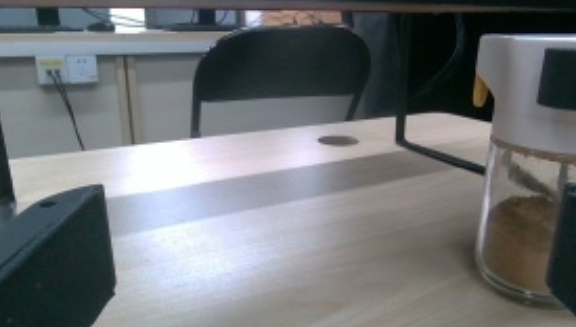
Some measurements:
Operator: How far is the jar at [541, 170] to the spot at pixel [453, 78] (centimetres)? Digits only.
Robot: 143
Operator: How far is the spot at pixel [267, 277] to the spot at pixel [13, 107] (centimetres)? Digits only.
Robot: 142
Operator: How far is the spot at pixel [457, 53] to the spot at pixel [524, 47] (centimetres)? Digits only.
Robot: 137
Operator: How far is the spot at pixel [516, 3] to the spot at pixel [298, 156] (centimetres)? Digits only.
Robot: 30
